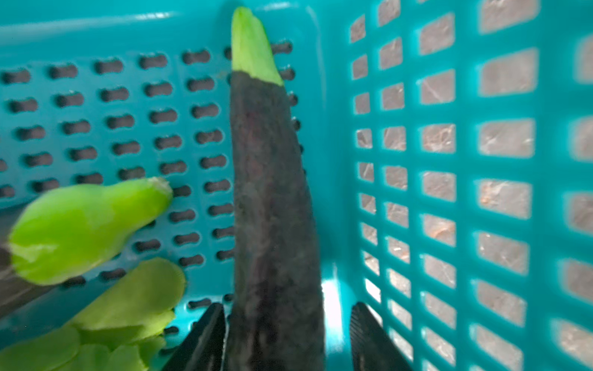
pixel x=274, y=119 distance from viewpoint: 7.4cm
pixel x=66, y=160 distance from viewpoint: 8.8cm
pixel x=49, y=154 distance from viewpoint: 8.8cm
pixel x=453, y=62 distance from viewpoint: 5.4cm
